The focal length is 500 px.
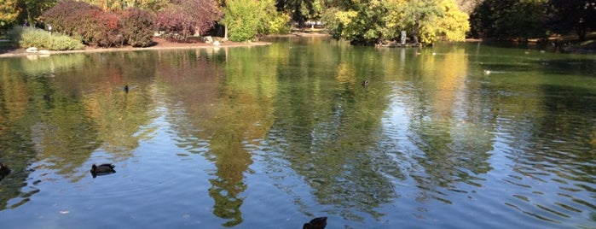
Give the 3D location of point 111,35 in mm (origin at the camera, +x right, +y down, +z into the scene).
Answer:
(-20013, -8453, 53188)

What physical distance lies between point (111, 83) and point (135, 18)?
28451mm

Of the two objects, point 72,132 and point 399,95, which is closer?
point 72,132

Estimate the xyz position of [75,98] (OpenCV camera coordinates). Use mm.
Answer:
(-10335, -733, 23047)

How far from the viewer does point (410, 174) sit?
1230cm

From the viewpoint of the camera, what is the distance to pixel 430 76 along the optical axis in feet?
103

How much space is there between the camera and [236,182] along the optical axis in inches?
469

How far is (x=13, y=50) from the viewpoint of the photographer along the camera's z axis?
47062 millimetres

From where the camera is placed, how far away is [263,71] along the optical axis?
3441 centimetres

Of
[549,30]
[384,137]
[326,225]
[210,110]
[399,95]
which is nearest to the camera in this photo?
[326,225]

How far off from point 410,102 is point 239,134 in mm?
9083

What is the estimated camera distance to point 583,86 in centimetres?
2683

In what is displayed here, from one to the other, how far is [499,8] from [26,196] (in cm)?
7567

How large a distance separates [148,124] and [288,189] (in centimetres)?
855

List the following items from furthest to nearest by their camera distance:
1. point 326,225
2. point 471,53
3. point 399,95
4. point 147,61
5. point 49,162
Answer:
point 471,53, point 147,61, point 399,95, point 49,162, point 326,225

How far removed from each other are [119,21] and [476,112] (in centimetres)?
4339

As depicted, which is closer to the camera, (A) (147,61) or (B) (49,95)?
(B) (49,95)

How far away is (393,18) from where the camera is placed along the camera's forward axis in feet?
190

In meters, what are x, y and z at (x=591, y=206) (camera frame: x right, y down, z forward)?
(6.14, 1.92, 10.38)

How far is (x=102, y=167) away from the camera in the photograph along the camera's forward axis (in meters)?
12.3

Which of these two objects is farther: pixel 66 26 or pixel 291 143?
pixel 66 26

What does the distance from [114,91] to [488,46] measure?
166ft

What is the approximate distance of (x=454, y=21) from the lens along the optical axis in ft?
199
